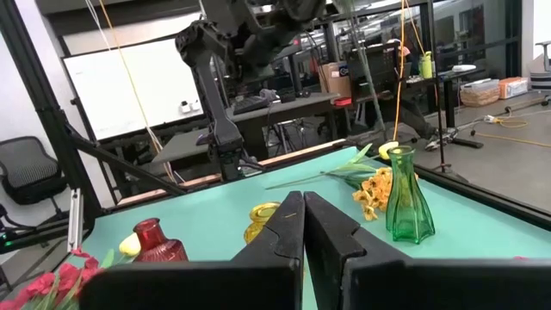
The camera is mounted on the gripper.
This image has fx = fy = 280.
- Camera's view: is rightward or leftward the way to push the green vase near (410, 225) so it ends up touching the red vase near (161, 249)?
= leftward
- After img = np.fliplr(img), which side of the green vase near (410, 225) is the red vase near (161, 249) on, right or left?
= right
